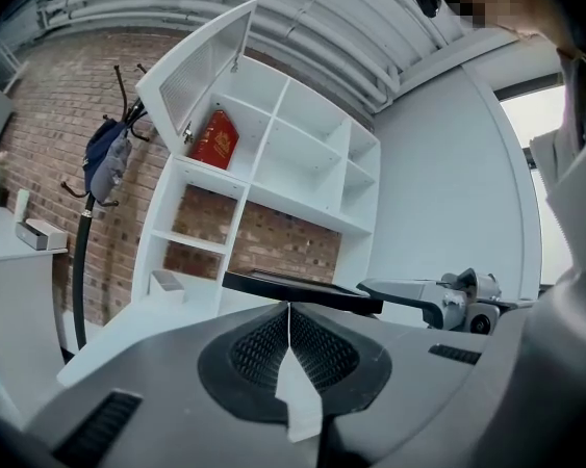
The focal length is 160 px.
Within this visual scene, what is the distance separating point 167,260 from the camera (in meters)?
0.66

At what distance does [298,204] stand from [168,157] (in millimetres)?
754

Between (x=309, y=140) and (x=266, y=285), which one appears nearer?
(x=266, y=285)

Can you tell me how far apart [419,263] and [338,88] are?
175.7 centimetres

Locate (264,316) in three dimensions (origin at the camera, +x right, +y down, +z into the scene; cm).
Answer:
(-1.7, 5.0, 8.8)

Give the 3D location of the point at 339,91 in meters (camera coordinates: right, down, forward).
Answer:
(0.495, -1.467, 1.242)

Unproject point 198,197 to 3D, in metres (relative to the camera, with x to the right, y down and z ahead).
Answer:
(-0.496, -0.193, 0.734)

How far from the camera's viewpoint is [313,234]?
106.0 centimetres

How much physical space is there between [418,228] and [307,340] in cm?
124.0

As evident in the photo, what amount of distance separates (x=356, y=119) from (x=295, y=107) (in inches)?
36.77

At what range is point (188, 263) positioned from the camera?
71.3cm

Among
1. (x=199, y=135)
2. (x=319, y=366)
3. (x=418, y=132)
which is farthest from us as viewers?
(x=418, y=132)

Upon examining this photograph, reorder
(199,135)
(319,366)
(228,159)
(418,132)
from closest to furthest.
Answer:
1. (319,366)
2. (199,135)
3. (228,159)
4. (418,132)

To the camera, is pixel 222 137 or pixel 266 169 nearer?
pixel 222 137

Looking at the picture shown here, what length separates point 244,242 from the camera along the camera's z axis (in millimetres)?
851

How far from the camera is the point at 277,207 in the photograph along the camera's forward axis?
815 millimetres

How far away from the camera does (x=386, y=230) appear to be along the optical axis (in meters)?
1.17

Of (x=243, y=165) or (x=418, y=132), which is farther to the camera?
(x=418, y=132)

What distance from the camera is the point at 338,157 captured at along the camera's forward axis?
779 millimetres

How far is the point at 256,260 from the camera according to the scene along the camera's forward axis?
883 mm

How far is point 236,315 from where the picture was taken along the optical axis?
0.281ft

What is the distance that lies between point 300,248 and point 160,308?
2.617 ft

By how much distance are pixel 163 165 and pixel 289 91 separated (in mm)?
810
